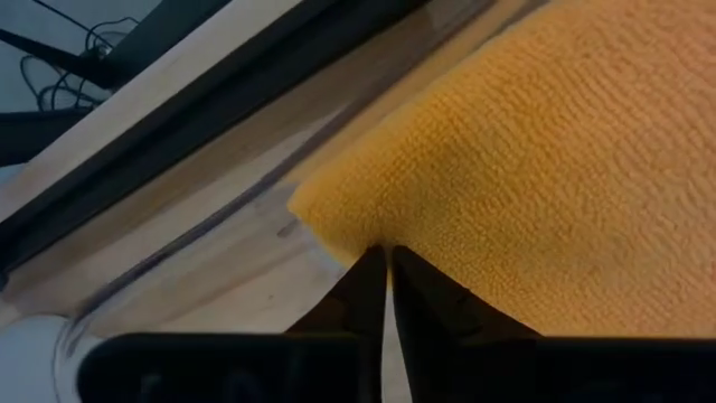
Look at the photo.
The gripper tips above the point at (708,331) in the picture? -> Yes.
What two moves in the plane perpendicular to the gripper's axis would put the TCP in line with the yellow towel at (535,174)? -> Right: 1.9 inches, up: 0.9 inches.
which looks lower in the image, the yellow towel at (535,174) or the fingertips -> The fingertips.
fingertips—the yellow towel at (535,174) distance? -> About 2.3 inches.
